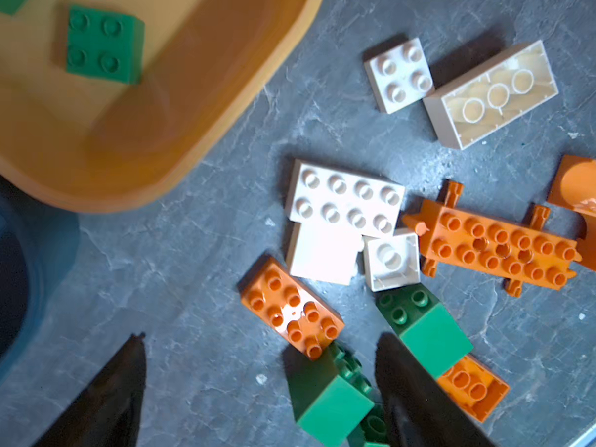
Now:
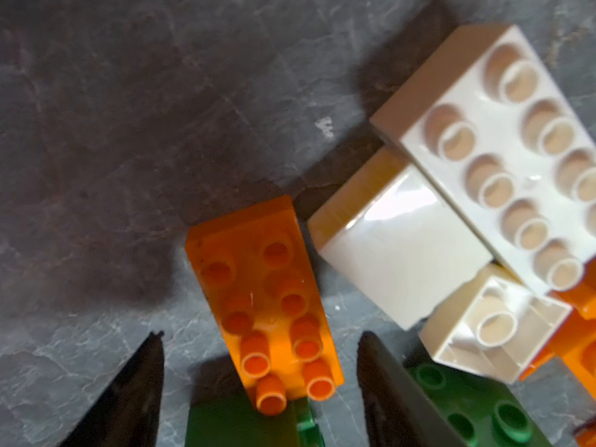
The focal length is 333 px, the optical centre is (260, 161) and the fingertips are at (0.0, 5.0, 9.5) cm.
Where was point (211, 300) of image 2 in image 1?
[263, 318]
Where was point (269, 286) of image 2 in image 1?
[282, 298]
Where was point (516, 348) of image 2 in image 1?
[413, 263]
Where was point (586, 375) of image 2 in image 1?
[443, 258]
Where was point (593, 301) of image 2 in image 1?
[417, 227]
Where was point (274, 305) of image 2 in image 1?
[289, 306]
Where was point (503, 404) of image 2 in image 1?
[416, 293]
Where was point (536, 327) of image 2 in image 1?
[412, 249]
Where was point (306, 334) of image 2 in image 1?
[310, 309]
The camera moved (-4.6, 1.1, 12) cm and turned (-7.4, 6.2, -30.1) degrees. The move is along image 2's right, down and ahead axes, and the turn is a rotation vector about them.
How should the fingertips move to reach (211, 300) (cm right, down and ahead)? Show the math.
In image 1: (263, 318)
Lens distortion: small, but non-square pixels can throw off triangulation
Estimated depth ~ 9.5 cm
Right of the camera ~ -1.4 cm
Down from the camera ~ 3.7 cm
Offset = (right, down, depth) - fingertips = (-1.4, 3.7, 9.5) - (0.0, 5.0, 9.5) = (-1.4, -1.3, 0.0) cm
Between the fingers? maybe
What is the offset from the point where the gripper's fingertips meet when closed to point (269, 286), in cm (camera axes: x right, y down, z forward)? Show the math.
In image 1: (282, 298)
Lens distortion: small, but non-square pixels can throw off triangulation
Estimated depth ~ 9.5 cm
Right of the camera ~ 0.3 cm
Down from the camera ~ 3.3 cm
Offset = (right, down, depth) - fingertips = (0.3, 3.3, 9.5) - (0.0, 5.0, 9.5) = (0.3, -1.7, 0.0) cm
Between the fingers? maybe
